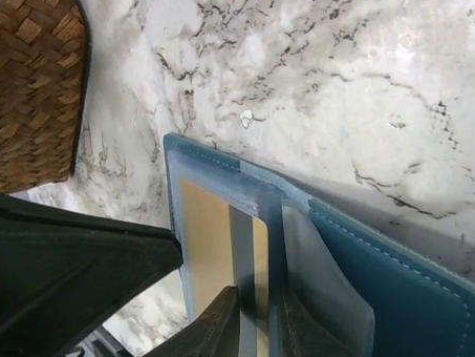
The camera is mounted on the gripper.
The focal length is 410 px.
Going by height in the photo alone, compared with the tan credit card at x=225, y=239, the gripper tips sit lower.
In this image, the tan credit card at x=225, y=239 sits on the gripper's left.
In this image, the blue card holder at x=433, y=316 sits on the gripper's right.
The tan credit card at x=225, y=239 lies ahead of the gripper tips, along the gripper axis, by 0.02 meters.
